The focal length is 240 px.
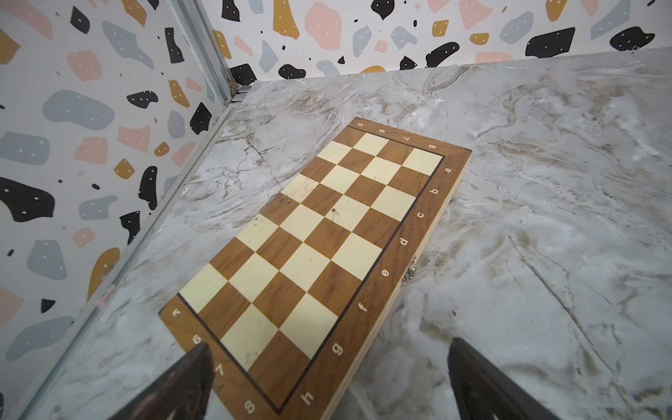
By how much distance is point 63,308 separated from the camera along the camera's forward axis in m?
0.236

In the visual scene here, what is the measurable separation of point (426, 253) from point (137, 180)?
1.171 feet

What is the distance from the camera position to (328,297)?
0.475 ft

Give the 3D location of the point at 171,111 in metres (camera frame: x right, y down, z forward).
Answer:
(-0.240, -0.151, 0.354)

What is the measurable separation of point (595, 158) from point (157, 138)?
506 mm

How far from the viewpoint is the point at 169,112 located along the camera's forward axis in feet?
1.150

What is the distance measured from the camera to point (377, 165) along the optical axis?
20.6cm

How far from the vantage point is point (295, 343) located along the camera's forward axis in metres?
0.132

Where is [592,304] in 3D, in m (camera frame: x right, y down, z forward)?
(0.166, 0.051, 0.150)

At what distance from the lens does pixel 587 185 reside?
201 millimetres

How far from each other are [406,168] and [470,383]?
15.1cm

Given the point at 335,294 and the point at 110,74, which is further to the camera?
the point at 110,74

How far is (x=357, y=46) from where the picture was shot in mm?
382

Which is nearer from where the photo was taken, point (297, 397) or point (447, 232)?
point (297, 397)

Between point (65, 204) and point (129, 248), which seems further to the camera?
point (129, 248)

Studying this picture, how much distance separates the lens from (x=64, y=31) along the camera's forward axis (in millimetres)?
236

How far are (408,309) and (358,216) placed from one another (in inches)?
2.76

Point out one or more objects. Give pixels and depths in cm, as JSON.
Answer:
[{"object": "wooden chessboard box", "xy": [320, 236], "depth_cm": 17.1}]
